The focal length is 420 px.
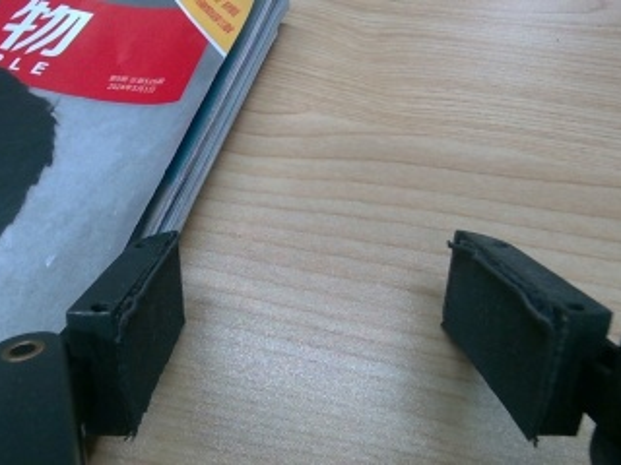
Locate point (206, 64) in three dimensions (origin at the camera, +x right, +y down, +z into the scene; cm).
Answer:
(-3.7, -5.9, 14.5)

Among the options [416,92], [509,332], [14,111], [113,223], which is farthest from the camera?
[416,92]

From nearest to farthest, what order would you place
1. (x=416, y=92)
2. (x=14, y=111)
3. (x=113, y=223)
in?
(x=113, y=223), (x=14, y=111), (x=416, y=92)

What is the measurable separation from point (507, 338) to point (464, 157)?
7.6 centimetres

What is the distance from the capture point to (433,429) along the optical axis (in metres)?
0.098

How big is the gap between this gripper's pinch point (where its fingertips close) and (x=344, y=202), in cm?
2.2

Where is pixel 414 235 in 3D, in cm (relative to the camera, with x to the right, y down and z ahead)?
(2.9, 0.1, 12.1)

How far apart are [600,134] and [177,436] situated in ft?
0.513

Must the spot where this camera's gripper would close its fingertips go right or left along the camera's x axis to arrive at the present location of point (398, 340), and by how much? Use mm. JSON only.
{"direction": "right", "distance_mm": 21}

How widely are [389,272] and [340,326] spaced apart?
20 millimetres

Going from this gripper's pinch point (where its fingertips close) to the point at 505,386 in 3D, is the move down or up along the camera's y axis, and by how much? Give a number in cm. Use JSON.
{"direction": "down", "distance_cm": 2.1}

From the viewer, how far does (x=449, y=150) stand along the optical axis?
0.138m

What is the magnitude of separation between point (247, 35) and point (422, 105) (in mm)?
67

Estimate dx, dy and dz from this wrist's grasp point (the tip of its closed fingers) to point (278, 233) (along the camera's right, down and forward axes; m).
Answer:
(-0.009, -0.006, 0.006)

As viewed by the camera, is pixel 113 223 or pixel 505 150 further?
pixel 505 150

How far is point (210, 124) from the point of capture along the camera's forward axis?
0.442 ft

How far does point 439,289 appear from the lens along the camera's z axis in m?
0.115

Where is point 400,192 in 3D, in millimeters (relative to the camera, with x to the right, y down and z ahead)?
(27, -12, 129)

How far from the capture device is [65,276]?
92mm

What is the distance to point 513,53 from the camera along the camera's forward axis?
0.164 metres

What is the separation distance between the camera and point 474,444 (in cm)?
9.8

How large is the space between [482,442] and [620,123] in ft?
0.385

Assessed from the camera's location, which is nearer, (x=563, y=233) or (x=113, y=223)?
(x=113, y=223)

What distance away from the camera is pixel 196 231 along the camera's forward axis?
118 mm

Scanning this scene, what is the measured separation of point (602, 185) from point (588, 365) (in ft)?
0.295

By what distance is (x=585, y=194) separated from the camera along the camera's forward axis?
0.132 metres

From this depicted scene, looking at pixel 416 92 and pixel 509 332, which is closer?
pixel 509 332
